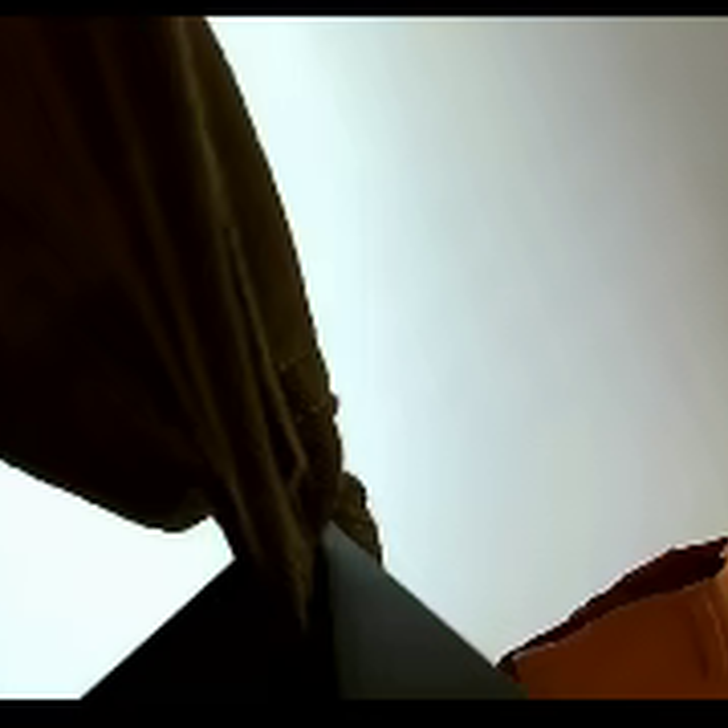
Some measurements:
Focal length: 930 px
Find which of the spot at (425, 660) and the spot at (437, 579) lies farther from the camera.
spot at (437, 579)
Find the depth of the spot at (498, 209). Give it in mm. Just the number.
517
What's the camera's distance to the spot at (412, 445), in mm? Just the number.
513
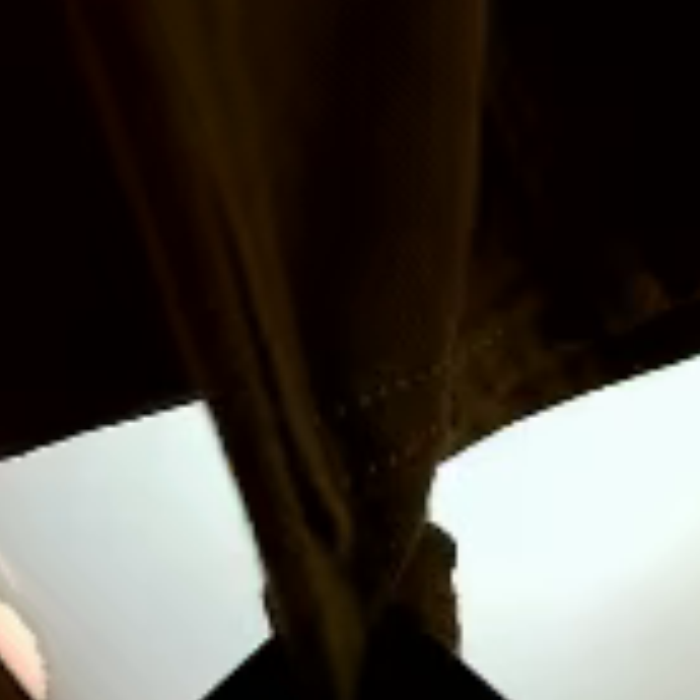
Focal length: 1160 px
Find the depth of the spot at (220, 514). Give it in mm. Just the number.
319
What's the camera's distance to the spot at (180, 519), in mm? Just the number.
321
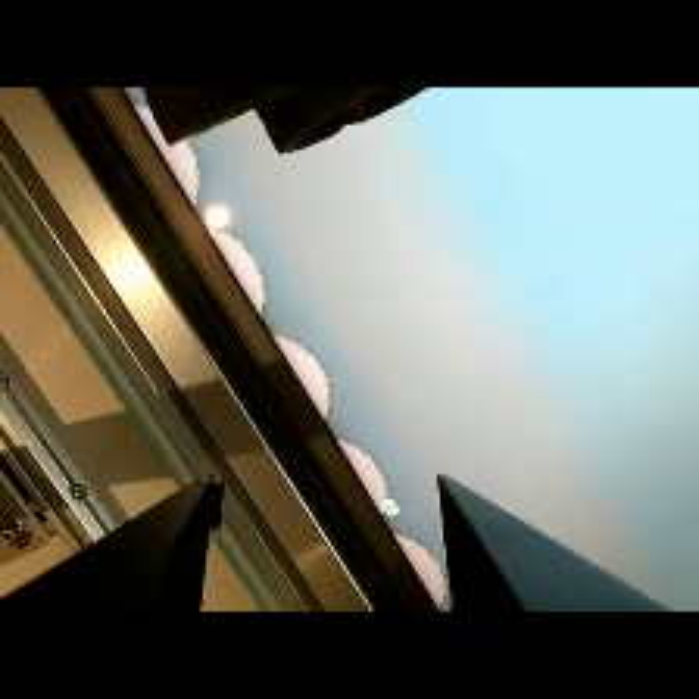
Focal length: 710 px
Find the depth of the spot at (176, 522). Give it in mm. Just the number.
136
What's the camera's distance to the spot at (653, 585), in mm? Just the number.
336
